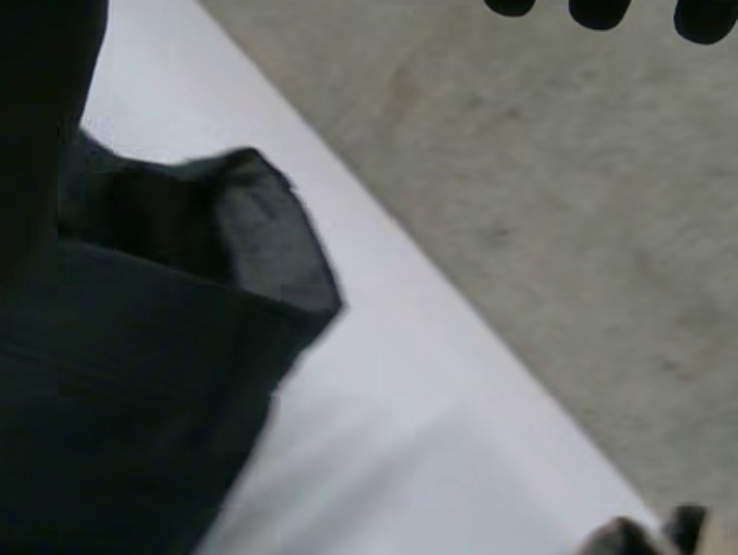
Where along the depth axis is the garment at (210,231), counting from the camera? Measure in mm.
323mm.

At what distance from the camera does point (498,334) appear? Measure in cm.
Approximately 70.9cm.

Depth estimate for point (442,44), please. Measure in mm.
698mm.

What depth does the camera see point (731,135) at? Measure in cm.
The depth is 59.0cm.

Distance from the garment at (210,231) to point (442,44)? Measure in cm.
Best guess: 45.9cm.

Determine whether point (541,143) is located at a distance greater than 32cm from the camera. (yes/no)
yes

